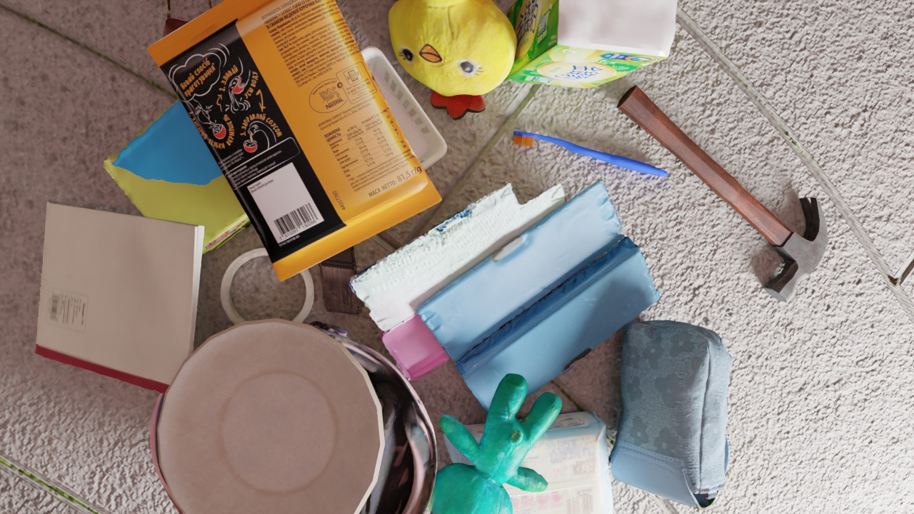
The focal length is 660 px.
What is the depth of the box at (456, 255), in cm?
65.9
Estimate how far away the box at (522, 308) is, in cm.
67.7
